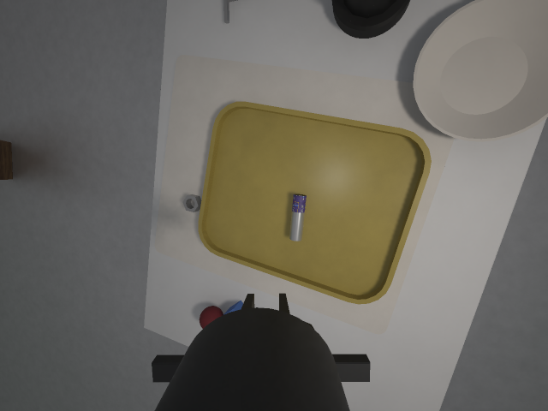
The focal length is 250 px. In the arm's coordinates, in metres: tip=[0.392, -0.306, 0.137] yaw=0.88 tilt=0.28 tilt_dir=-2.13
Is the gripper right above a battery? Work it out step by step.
Battery: at (297, 217)
Where the gripper would land: (311, 233)
Gap right in the picture ≈ -0.015 m
Gap up in the picture ≈ 0.025 m
Picture right, in the arm's axes = (cos(yaw), sin(yaw)) = (cos(0.88), sin(0.88)) = (0.637, 0.771)
Picture up, in the arm's axes = (-sin(yaw), cos(yaw)) = (-0.771, 0.637)
Move = gap right × picture right + gap up × picture up = -0.015 × (0.637, 0.771) + 0.025 × (-0.771, 0.637) = (-0.029, 0.004) m
New position = tip + move = (0.392, -0.306) + (-0.029, 0.004) = (0.363, -0.302) m
Length of the move = √((-0.029)² + 0.004²) = 0.029 m
Lined up (within 0.02 m)? 0.029 ≥ 0.02, so no
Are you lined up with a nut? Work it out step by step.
Nut: at (188, 204)
Where the gripper would land: (311, 233)
Gap right in the picture ≈ -0.201 m
Gap up in the picture ≈ 0.038 m
Picture right, in the arm's axes = (cos(yaw), sin(yaw)) = (cos(0.88), sin(0.88)) = (0.637, 0.771)
Picture up, in the arm's axes = (-sin(yaw), cos(yaw)) = (-0.771, 0.637)
Move = gap right × picture right + gap up × picture up = -0.201 × (0.637, 0.771) + 0.038 × (-0.771, 0.637) = (-0.157, -0.131) m
New position = tip + move = (0.392, -0.306) + (-0.157, -0.131) = (0.235, -0.437) m
Length of the move = √((-0.157)² + (-0.131)²) = 0.204 m
Lined up (within 0.02 m)? 0.204 ≥ 0.02, so no
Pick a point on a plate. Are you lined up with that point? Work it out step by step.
Plate: at (485, 70)
Where the gripper would land: (311, 233)
Gap right in the picture ≈ 0.193 m
Gap up in the picture ≈ 0.196 m
Picture right, in the arm's axes = (cos(yaw), sin(yaw)) = (cos(0.88), sin(0.88)) = (0.637, 0.771)
Picture up, in the arm's axes = (-sin(yaw), cos(yaw)) = (-0.771, 0.637)
Move = gap right × picture right + gap up × picture up = 0.193 × (0.637, 0.771) + 0.196 × (-0.771, 0.637) = (-0.028, 0.274) m
New position = tip + move = (0.392, -0.306) + (-0.028, 0.274) = (0.364, -0.032) m
Length of the move = √((-0.028)² + 0.274²) = 0.275 m
Lined up (within 0.02 m)? 0.275 ≥ 0.02, so no
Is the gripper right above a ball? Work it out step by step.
Ball: at (210, 315)
Where the gripper would land: (311, 233)
Gap right in the picture ≈ -0.157 m
Gap up in the picture ≈ -0.139 m
Picture right, in the arm's axes = (cos(yaw), sin(yaw)) = (cos(0.88), sin(0.88)) = (0.637, 0.771)
Picture up, in the arm's axes = (-sin(yaw), cos(yaw)) = (-0.771, 0.637)
Move = gap right × picture right + gap up × picture up = -0.157 × (0.637, 0.771) + (-0.139) × (-0.771, 0.637) = (0.007, -0.210) m
New position = tip + move = (0.392, -0.306) + (0.007, -0.210) = (0.399, -0.516) m
Length of the move = √(0.007² + (-0.210)²) = 0.210 m
Lined up (within 0.02 m)? 0.210 ≥ 0.02, so no
